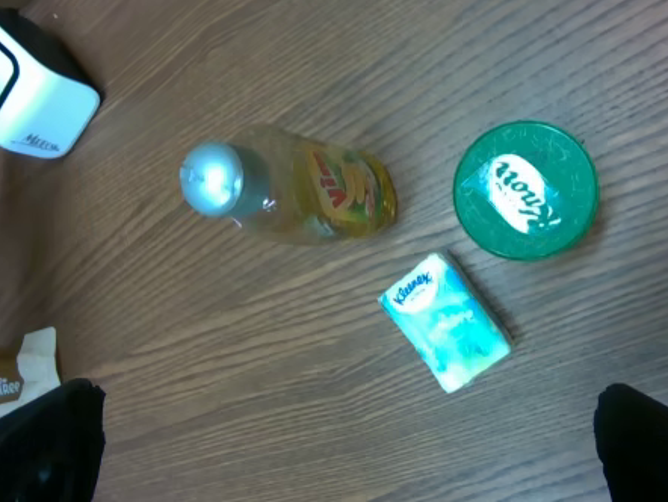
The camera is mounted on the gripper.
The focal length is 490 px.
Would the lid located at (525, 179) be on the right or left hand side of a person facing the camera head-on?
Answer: left
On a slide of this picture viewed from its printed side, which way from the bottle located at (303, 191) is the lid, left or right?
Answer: right
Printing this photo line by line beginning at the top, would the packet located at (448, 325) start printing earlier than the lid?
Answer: no
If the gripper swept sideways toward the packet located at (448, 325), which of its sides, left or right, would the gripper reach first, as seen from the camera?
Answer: left
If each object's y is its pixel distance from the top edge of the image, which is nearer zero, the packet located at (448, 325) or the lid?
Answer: the lid
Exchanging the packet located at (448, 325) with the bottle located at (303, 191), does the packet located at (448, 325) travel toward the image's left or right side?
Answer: left
